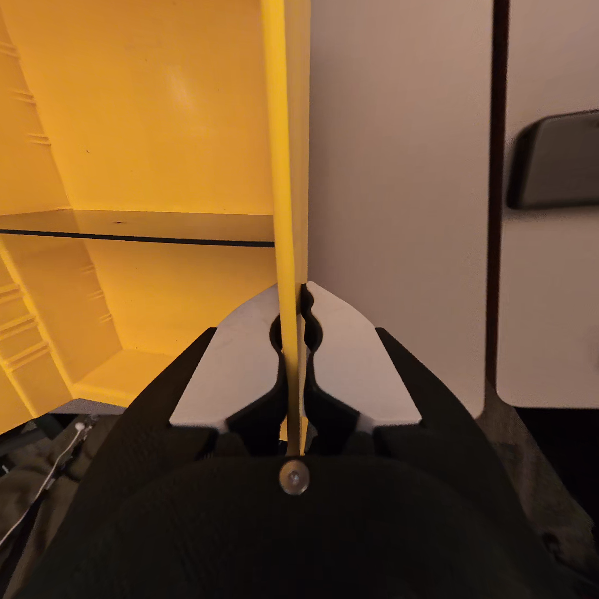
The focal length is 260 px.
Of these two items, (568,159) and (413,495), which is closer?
(413,495)

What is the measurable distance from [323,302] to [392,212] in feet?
0.43

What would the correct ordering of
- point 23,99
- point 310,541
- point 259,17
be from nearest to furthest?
point 310,541 → point 259,17 → point 23,99

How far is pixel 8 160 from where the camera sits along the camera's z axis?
159 millimetres

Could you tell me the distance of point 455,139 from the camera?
176 mm

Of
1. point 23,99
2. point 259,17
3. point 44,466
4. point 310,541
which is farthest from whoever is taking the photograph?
point 44,466

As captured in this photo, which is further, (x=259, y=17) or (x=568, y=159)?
(x=568, y=159)

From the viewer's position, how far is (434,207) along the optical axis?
0.19 metres

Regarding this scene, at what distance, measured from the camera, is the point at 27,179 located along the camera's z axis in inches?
6.62

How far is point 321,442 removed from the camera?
258 mm

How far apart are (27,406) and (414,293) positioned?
30.9cm

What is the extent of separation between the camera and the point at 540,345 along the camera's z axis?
23.7cm

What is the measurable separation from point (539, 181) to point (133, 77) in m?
0.27

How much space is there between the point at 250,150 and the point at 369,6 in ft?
0.40

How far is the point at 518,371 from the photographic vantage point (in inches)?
9.88

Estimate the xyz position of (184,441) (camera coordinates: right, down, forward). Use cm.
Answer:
(-2.7, 3.3, 6.0)

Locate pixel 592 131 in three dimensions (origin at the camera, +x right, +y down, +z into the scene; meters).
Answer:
(0.191, -0.110, 0.167)

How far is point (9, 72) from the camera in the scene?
0.495ft

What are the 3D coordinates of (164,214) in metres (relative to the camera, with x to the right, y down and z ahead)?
(-0.090, -0.057, 0.169)

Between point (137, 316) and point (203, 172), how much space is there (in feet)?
0.45

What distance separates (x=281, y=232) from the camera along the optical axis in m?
0.08

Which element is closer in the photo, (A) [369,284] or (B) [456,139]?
(B) [456,139]

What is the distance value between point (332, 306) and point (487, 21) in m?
0.20
